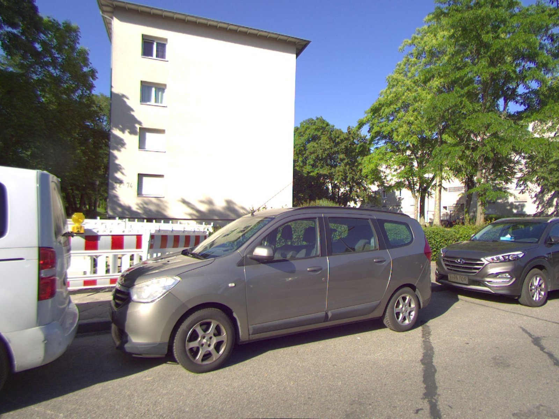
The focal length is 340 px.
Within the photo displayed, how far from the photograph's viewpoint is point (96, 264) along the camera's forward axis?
800cm

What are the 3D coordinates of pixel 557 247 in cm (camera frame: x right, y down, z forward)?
(549, 72, 675)

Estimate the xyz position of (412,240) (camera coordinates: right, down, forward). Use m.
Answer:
(1.94, 0.44, 5.00)

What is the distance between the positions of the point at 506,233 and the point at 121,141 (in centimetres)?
2026

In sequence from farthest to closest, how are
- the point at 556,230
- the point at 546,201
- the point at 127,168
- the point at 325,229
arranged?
1. the point at 546,201
2. the point at 127,168
3. the point at 556,230
4. the point at 325,229

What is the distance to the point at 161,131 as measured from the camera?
21850 mm

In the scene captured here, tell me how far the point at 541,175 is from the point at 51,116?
125ft

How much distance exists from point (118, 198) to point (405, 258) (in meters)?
19.7

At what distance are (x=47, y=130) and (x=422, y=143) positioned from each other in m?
30.3

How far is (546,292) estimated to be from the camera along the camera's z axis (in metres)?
7.46

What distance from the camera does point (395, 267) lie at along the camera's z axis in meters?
4.68

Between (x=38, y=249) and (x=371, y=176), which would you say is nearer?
(x=38, y=249)

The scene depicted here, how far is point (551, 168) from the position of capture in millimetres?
28998

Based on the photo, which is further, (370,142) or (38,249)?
(370,142)

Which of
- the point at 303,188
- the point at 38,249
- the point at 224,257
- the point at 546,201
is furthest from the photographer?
the point at 303,188

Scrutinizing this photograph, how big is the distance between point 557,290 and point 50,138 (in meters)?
26.1

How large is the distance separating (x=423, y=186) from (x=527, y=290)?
28316 millimetres

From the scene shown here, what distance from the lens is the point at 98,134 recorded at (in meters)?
24.6

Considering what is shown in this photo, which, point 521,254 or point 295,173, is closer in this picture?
point 521,254

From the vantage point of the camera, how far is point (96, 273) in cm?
783

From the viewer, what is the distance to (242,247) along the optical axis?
3.71 meters

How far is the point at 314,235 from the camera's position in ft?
13.9

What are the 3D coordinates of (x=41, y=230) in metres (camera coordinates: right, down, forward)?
(-1.96, 0.17, 2.85)
